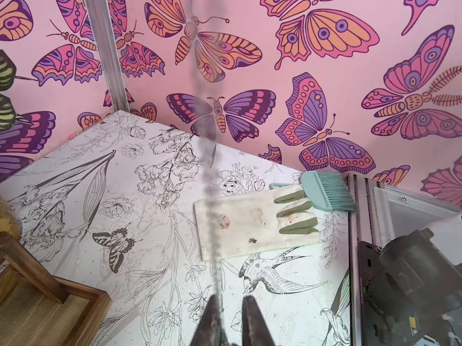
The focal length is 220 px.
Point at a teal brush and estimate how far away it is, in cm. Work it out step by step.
Location: (326, 188)
Opposite edges: (304, 190), (349, 191)
Apparent size = sqrt((349 - 304)^2 + (191 - 190)^2) = 45 px
True size: about 11.2 cm
Distance from the camera = focal length * true size / apparent size = 220 * 11.2 / 45 = 54.8 cm
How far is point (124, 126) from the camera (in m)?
0.644
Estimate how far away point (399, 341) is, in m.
0.324
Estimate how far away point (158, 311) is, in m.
0.332
